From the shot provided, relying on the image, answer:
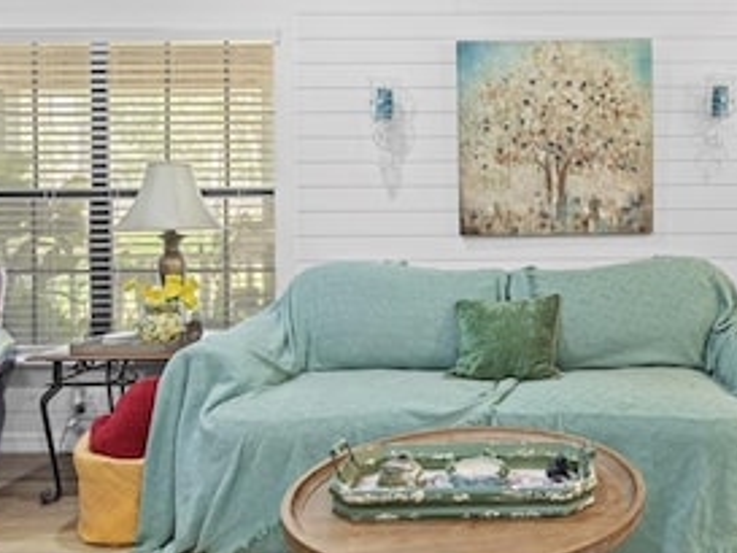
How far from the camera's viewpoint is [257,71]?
399 cm

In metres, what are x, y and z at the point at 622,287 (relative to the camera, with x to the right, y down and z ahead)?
(1.09, 0.05, 3.19)

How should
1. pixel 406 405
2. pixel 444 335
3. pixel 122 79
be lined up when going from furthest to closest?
1. pixel 122 79
2. pixel 444 335
3. pixel 406 405

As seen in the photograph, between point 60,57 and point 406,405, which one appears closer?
point 406,405

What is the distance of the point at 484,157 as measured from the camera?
3.66 m

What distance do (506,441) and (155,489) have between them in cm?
140

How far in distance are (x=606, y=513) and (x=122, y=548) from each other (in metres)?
1.98

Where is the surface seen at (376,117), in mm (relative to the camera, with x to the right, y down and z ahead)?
(65, -760, 3762)

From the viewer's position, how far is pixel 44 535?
10.9 ft

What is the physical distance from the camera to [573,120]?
3540 mm

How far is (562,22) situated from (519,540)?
2628 mm

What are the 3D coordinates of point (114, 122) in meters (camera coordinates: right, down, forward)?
(-1.17, -0.77, 4.21)

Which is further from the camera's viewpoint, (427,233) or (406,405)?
(427,233)

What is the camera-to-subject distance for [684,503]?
243 cm

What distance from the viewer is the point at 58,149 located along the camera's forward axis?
4282 millimetres

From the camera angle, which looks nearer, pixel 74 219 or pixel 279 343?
pixel 279 343

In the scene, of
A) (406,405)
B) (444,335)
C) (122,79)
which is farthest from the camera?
(122,79)

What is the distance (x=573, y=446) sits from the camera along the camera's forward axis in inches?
82.7

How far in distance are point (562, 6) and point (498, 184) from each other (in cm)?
91

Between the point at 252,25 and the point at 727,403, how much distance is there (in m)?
2.78

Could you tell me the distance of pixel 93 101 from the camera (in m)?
4.21

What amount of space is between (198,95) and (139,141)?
37 cm

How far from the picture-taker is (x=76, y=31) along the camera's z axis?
13.5 ft
